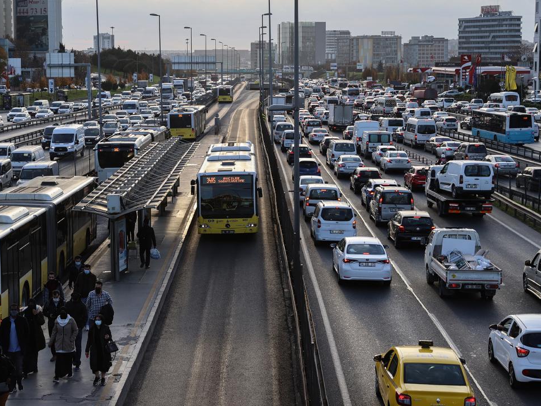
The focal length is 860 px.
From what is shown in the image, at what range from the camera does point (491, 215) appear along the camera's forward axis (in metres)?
40.2

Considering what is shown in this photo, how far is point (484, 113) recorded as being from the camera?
70.7 metres

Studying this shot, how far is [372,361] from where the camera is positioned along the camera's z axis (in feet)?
61.4

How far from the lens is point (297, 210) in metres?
28.9

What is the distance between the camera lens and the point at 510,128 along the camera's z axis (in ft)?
218

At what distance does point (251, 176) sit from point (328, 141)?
33.8 metres

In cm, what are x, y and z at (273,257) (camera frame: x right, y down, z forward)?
(9, 192, 3026)

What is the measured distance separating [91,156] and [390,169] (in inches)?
890

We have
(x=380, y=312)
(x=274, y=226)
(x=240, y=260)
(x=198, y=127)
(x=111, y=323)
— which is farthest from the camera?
(x=198, y=127)

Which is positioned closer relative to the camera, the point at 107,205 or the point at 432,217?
the point at 107,205

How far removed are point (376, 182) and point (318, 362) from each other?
26406 mm

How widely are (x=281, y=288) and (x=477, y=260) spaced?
5.77 m

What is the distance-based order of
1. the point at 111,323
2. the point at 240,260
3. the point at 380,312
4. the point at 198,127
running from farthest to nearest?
1. the point at 198,127
2. the point at 240,260
3. the point at 380,312
4. the point at 111,323

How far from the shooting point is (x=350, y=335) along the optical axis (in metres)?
20.7

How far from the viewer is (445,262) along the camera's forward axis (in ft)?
82.6

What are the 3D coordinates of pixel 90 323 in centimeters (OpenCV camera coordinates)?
(-362, 243, 1706)

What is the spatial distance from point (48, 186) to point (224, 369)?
11.4 metres

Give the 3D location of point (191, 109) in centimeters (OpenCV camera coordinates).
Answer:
(-701, -832, 7609)

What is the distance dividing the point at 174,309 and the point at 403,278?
7.97 meters

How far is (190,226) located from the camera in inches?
1424

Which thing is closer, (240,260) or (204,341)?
(204,341)

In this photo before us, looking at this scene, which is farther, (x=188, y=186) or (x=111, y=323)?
(x=188, y=186)

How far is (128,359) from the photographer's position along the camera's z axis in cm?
1774
